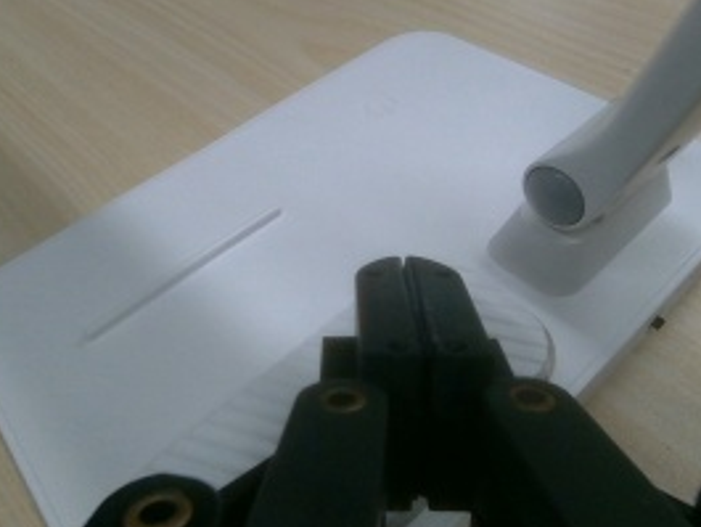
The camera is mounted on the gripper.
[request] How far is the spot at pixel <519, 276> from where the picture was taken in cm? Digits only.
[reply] 12.7
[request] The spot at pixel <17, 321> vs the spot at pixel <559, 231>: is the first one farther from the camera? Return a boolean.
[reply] True
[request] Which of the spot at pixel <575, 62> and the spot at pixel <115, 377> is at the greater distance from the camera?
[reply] spot at pixel <575, 62>
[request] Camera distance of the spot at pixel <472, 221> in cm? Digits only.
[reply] 14.1
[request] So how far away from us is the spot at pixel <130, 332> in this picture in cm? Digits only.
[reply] 13.2
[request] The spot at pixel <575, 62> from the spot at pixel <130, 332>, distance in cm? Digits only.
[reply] 17.3
